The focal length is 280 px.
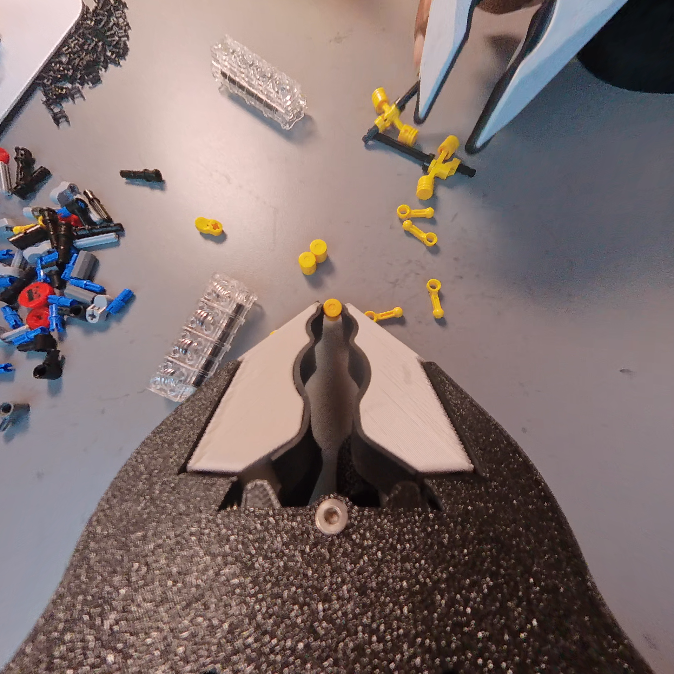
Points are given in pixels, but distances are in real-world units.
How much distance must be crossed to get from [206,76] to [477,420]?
275mm

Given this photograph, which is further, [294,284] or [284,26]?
[284,26]

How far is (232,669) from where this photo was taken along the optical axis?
37 mm

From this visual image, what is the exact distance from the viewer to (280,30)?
0.21m

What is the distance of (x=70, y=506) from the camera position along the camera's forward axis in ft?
0.45

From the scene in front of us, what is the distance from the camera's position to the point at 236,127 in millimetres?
191

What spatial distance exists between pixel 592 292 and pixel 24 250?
1.073 ft

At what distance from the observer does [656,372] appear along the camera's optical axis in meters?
0.15

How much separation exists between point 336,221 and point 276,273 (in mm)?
51

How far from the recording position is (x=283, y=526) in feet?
0.17

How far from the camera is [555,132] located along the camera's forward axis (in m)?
0.19

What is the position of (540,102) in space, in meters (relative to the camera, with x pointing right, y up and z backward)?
(0.143, 0.165, -0.199)

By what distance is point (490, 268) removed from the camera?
0.17 m

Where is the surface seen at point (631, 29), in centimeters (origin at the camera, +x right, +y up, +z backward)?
(19.9, 20.8, -19.1)

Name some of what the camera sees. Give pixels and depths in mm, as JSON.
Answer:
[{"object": "small yellow cylinder", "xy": [332, 308], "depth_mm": 146}]

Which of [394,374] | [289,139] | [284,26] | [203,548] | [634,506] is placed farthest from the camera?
[284,26]

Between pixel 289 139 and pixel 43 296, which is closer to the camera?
pixel 43 296

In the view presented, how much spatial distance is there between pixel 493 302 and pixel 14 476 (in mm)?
265
